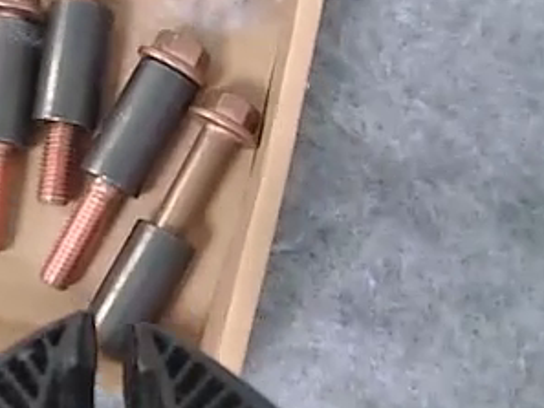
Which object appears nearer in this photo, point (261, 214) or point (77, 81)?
point (261, 214)

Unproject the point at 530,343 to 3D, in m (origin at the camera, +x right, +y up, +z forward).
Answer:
(0.066, -0.036, 0.221)

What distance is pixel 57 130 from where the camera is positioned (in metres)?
0.221

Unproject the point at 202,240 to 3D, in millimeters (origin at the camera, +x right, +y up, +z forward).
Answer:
(-19, -10, 224)

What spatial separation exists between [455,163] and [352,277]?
0.042 metres

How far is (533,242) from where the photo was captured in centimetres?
22.6

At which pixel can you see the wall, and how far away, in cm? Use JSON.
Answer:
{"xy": [282, 101], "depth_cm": 19.7}

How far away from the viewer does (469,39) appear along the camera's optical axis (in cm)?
23.7

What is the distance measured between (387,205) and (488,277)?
32 millimetres

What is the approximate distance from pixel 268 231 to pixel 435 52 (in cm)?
8.1

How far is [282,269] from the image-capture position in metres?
0.223

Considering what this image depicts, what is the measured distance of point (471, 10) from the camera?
0.785 feet

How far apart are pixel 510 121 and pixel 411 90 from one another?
27mm

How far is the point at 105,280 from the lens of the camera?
21.6cm

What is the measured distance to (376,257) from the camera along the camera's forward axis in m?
0.225

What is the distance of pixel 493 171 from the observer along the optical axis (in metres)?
0.230

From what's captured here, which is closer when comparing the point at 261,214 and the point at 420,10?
the point at 261,214
